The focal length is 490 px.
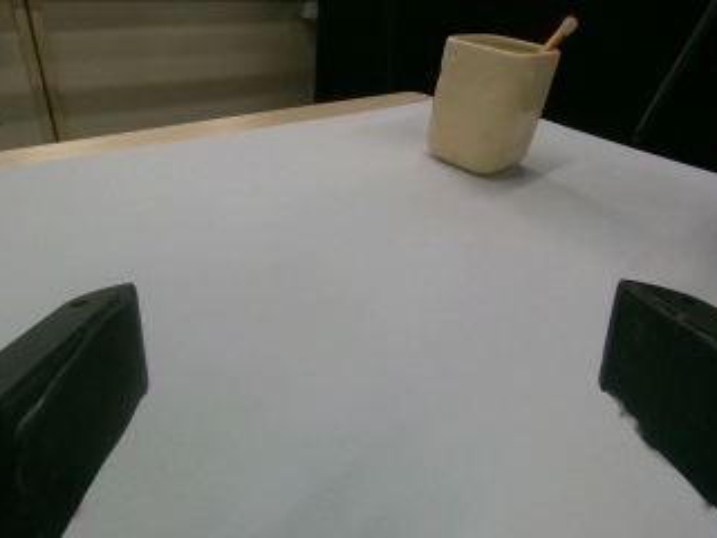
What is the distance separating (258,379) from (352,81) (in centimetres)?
136.7

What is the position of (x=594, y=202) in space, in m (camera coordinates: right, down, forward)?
(0.212, -0.060, 0.451)

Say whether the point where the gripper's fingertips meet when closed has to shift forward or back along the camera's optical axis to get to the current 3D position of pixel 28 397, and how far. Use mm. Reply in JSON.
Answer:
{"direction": "back", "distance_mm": 56}

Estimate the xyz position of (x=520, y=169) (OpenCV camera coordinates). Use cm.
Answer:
(16.2, -10.1, 50.1)

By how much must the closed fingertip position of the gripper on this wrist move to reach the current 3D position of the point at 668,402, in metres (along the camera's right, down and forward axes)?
(0.042, 0.011, -0.043)

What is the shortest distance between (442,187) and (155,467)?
334mm

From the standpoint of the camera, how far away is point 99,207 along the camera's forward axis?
335 millimetres

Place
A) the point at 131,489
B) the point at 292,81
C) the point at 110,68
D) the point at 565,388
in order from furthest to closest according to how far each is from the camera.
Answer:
the point at 292,81
the point at 110,68
the point at 565,388
the point at 131,489

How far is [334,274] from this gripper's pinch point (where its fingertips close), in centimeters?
19.2

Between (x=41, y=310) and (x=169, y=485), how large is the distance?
13.0 centimetres

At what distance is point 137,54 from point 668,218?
1.472m

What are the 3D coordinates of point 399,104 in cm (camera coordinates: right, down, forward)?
(5.8, -23.9, 71.0)

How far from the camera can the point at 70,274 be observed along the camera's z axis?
270 mm

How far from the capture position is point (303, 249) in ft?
1.062

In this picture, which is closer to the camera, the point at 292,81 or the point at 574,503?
the point at 574,503

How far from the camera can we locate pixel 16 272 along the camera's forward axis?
26.5 cm

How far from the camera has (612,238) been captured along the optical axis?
397 millimetres

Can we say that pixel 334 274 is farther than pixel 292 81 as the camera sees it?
No

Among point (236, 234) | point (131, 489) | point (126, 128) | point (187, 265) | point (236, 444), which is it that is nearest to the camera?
point (131, 489)

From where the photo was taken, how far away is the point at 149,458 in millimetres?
184

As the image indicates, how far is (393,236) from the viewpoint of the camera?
13.95 inches

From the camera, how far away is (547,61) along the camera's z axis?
1.406 feet

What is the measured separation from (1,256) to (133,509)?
0.638ft

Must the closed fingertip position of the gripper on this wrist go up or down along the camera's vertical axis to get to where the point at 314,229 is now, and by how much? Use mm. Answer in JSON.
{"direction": "up", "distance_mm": 36}

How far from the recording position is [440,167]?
0.479m

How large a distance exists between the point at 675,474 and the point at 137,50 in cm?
161.0

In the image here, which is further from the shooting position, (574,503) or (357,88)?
(357,88)
